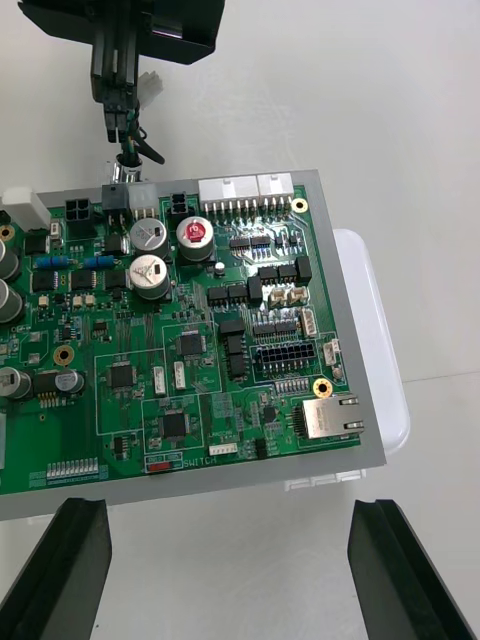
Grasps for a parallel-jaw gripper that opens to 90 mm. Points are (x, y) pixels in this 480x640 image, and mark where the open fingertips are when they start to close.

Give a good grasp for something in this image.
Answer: [[123, 231], [180, 300]]

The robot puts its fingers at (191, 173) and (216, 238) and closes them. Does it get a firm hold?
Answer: No

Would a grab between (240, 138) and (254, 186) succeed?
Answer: No

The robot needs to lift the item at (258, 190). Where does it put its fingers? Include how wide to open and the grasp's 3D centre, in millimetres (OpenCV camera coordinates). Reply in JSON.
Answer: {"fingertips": [[238, 164], [252, 229]], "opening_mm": 42, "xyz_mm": [6, -68, 212]}

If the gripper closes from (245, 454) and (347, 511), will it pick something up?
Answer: No

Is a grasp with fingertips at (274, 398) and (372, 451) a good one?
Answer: Yes

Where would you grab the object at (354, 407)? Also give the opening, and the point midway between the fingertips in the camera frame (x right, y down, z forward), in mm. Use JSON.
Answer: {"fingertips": [[319, 374], [332, 462]], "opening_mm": 39, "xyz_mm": [41, 43, 177]}

